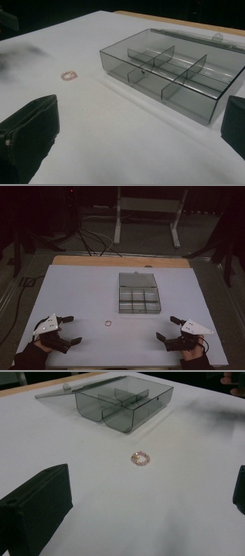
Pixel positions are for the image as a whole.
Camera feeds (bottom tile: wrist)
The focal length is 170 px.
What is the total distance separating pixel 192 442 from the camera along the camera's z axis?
28.1 cm

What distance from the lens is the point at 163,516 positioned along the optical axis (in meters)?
0.170

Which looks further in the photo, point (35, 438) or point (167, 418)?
point (167, 418)

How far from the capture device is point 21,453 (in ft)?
0.773

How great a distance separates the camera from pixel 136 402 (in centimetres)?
37.9

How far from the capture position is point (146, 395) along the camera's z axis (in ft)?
1.326

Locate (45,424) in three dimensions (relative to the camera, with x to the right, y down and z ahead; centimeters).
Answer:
(-13.2, -6.8, 29.8)

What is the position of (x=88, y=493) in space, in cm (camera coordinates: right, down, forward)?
(-3.7, 3.3, 18.8)

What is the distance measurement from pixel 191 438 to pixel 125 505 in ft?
0.612

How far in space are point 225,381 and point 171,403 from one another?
0.410 feet

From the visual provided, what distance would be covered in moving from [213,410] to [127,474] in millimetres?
323

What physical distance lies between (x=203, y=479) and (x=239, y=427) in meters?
0.212

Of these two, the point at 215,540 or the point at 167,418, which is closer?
the point at 215,540

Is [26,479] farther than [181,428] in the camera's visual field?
No

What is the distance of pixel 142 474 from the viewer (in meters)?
0.215

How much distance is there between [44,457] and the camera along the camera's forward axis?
0.231m

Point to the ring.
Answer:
[141,458]

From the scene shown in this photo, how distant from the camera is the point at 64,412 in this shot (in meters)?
0.336
